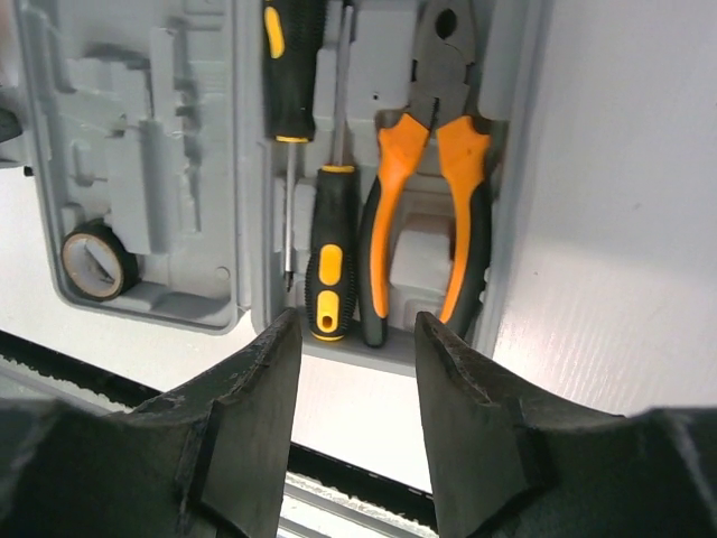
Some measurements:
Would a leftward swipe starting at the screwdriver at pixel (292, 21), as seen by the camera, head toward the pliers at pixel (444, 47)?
No
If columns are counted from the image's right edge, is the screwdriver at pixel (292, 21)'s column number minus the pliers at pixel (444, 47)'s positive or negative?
Positive
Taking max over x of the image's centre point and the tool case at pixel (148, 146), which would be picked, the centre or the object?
The centre
